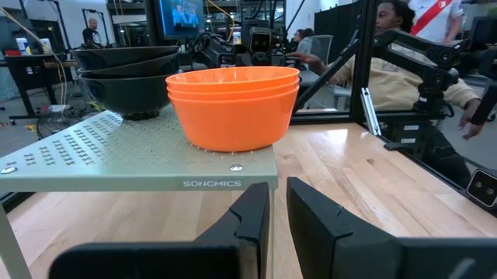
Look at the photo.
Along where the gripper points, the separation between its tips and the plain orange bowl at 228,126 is 0.09m.
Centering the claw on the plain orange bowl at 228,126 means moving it 0.03m to the left and 0.00m up.
